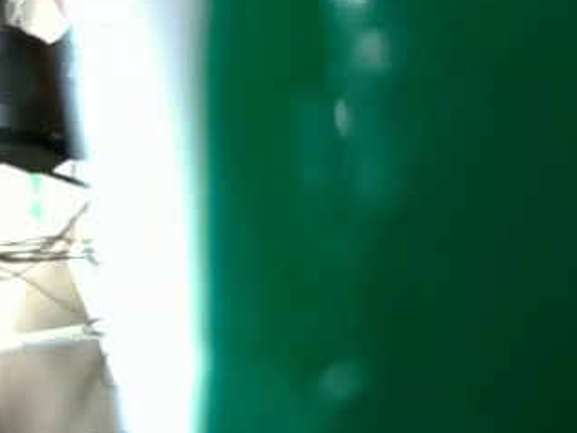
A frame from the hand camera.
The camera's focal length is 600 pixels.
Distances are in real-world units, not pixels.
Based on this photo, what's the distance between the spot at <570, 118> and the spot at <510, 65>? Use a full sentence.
Measured in 3D, the distance from the spot at <570, 118> to the spot at <510, 65> is 38 mm.
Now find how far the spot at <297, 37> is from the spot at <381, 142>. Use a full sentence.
Between the spot at <381, 142> and the spot at <297, 37>, the distance is 60 mm.
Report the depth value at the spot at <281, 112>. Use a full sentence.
The camera sees the spot at <281, 112> at a depth of 250 mm.
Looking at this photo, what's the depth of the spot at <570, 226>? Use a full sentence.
Seen from the camera, the spot at <570, 226> lies at a depth of 270 mm.
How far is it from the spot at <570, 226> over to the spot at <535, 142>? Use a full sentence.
Measured point to point, the spot at <570, 226> and the spot at <535, 142> are 43 mm apart.
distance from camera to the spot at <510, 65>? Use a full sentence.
The spot at <510, 65> has a depth from the camera of 261 mm.
